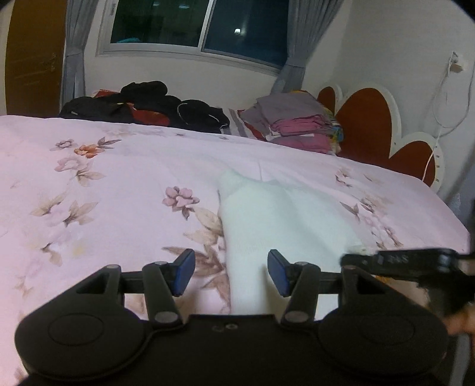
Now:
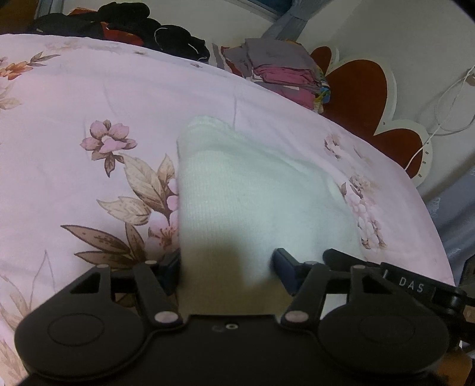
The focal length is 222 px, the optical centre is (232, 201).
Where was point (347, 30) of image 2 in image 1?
[341, 64]
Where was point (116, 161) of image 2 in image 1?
[189, 211]
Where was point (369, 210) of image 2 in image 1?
[381, 220]
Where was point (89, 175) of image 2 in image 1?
[174, 219]
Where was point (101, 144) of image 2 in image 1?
[176, 201]
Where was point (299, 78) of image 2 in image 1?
[312, 125]
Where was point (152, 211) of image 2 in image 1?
[218, 237]
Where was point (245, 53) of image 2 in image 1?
[259, 112]
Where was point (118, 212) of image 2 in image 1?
[198, 239]
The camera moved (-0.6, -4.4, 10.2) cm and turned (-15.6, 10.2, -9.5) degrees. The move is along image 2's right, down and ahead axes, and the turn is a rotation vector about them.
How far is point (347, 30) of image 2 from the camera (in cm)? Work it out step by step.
In image 1: (341, 64)
Lens distortion: too large to triangulate
Estimated depth ≈ 123.6 cm
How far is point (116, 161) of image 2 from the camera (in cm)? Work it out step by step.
In image 1: (189, 211)
Lens distortion: too large to triangulate
Estimated depth ≈ 16.1 cm
